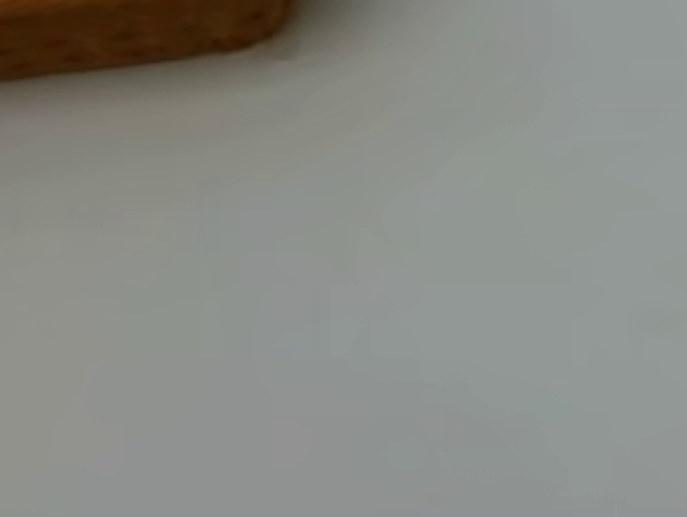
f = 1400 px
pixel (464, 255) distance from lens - 47.3 centimeters
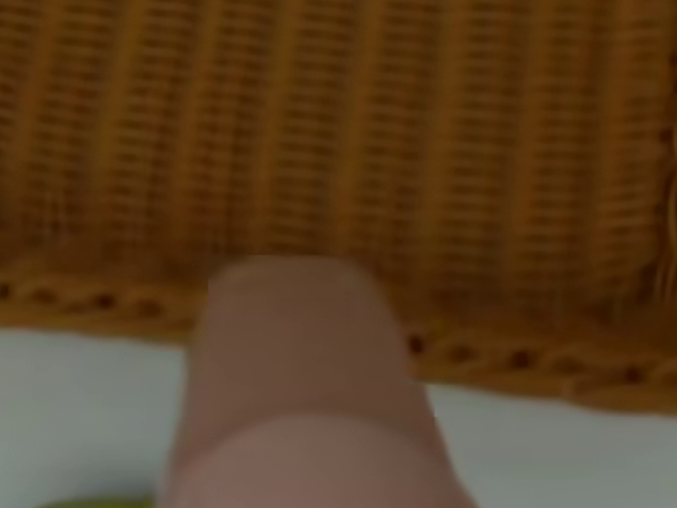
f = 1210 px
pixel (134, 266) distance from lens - 32.6 centimeters
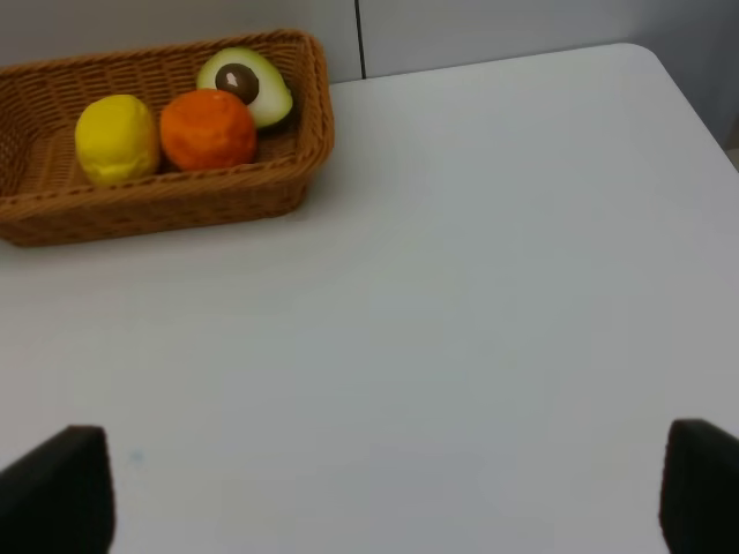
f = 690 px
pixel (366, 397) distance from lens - 43.4 centimeters
